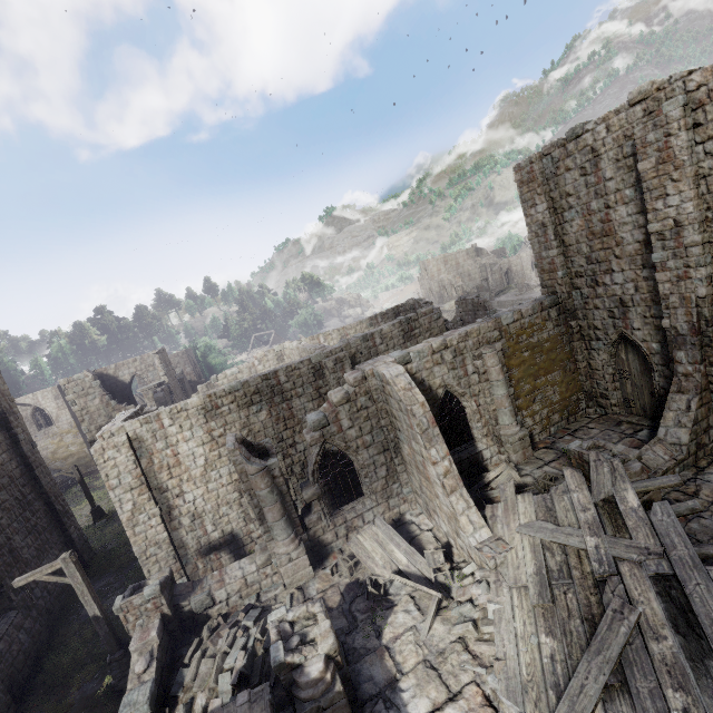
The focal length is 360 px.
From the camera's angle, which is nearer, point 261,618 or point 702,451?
point 261,618

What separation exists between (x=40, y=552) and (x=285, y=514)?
13.6 m

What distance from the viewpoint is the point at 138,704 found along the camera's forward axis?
908 cm

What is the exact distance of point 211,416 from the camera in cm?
1527

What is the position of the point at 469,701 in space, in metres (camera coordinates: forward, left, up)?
(7.59, -2.41, -7.34)

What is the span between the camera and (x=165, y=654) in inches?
423

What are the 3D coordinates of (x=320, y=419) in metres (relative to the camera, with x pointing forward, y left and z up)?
(12.80, 1.30, -2.26)

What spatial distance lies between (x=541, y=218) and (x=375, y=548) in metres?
14.9

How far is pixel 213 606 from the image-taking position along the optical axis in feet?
39.8

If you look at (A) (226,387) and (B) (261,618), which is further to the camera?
(A) (226,387)

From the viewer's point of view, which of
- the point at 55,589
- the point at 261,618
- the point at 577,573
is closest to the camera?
the point at 577,573

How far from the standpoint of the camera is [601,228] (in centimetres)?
1373

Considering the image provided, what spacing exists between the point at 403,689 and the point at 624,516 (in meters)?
6.66

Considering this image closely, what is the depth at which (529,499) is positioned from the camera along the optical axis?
418 inches

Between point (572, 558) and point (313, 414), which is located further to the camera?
point (313, 414)

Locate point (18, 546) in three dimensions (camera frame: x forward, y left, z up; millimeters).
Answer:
(15461, 14664, -8238)

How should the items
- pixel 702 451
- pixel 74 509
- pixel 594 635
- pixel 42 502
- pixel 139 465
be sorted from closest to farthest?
1. pixel 594 635
2. pixel 702 451
3. pixel 139 465
4. pixel 42 502
5. pixel 74 509

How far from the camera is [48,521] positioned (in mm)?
18109

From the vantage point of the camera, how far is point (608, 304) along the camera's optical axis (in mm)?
14555

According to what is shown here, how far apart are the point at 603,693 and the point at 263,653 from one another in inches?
323

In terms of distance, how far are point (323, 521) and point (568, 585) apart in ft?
25.8

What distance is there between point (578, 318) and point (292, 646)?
1626 centimetres

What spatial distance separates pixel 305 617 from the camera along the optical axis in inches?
346
